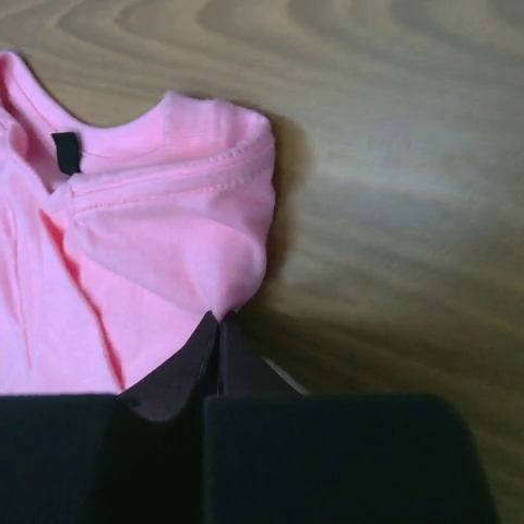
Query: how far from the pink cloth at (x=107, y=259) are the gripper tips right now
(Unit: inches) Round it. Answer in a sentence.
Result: Distance from the claw tips to the pink cloth at (x=107, y=259) is estimated at 2 in.
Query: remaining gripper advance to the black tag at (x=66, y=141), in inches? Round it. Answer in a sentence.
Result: Depth-wise, along the approach, the black tag at (x=66, y=141) lies in front of the fingers by 3 in.
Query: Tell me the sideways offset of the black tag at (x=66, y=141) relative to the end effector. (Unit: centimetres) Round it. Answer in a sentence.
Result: The lateral shift required before the jaws line up with the black tag at (x=66, y=141) is 7 cm to the left.
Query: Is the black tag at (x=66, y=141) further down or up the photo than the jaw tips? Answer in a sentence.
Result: In the photo, the black tag at (x=66, y=141) appears further up.
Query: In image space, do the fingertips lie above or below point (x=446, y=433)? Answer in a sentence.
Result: In the image, the fingertips are above point (x=446, y=433).
